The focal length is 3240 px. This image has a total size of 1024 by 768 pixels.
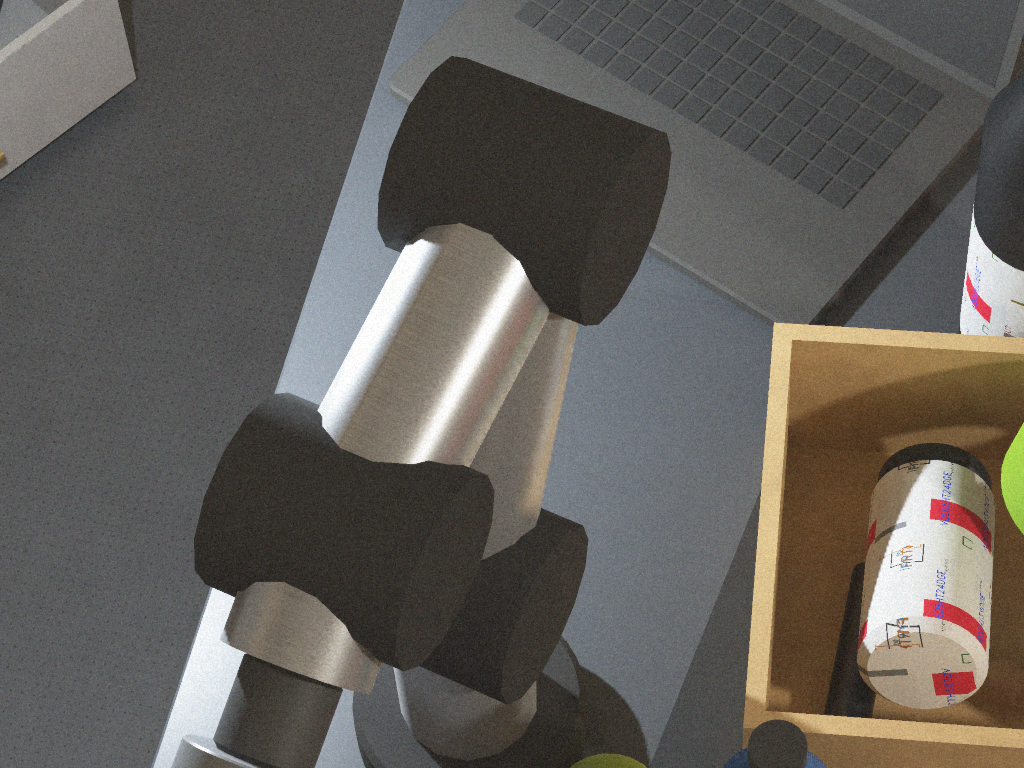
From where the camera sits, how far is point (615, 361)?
200.0cm

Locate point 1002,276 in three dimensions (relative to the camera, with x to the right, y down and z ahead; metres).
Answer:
(0.280, -0.061, 1.850)

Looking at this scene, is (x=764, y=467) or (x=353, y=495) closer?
(x=353, y=495)

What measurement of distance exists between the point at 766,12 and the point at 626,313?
0.247m

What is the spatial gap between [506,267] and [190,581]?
1.309 meters

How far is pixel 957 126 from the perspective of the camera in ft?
6.789

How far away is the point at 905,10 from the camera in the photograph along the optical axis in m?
2.086

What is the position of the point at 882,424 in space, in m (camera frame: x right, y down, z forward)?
(0.220, 0.024, 1.925)

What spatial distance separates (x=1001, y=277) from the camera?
6.073ft

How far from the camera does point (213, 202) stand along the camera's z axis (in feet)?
9.926

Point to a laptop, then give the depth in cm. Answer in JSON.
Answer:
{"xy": [765, 118], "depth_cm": 207.9}

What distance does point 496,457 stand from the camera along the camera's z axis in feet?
5.354

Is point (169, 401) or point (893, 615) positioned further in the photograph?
point (169, 401)

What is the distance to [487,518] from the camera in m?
1.584

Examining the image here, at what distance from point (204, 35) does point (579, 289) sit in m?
1.652

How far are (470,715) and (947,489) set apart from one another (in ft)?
0.991

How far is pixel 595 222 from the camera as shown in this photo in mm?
1526

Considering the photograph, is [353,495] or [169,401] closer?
[353,495]
